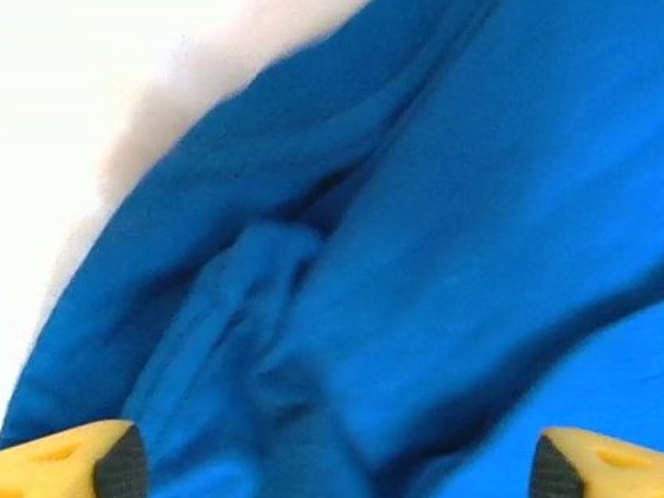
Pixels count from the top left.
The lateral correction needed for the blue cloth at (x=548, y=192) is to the right.
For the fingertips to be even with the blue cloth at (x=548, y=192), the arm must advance 2.3 inches.
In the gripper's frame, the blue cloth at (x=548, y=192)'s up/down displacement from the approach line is 0.7 inches up.
